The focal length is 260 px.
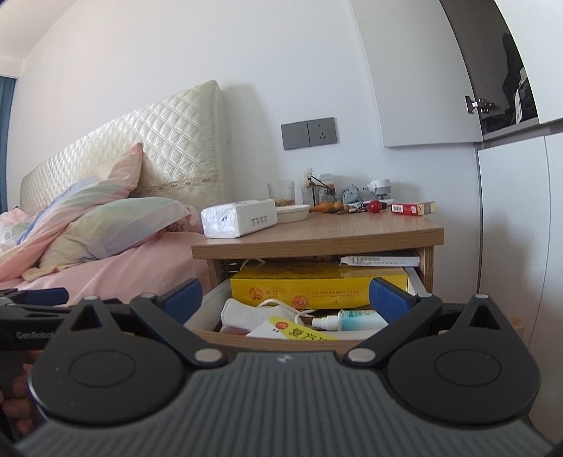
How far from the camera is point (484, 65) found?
0.56m

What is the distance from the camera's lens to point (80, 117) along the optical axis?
101.8cm

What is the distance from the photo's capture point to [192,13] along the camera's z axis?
80.2 cm

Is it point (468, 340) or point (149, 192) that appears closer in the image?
point (468, 340)

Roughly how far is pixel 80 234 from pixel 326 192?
626mm

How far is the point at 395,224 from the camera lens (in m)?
0.39

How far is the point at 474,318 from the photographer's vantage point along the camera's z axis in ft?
0.22

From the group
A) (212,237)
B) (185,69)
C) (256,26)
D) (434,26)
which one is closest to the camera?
(212,237)

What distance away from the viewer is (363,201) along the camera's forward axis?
681mm

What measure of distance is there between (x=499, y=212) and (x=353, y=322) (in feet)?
1.93

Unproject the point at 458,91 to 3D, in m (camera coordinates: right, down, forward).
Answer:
(0.538, -0.399, 0.614)

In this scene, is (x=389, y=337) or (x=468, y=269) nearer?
(x=389, y=337)

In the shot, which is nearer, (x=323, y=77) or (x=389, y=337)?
(x=389, y=337)

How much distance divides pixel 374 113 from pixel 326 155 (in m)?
0.20

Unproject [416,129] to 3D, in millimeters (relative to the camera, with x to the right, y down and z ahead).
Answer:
(387, -267, 679)

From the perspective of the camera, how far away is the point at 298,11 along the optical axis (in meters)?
0.72

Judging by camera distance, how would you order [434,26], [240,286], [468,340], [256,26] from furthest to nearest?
[256,26]
[434,26]
[240,286]
[468,340]

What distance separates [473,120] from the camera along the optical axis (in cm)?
61.5

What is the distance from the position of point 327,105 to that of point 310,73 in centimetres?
12.5

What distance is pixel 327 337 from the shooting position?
0.26 meters

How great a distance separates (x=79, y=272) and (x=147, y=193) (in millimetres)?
489

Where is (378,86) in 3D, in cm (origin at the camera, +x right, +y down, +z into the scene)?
(28.0, -40.3, 68.8)

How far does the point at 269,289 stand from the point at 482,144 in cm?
76.5
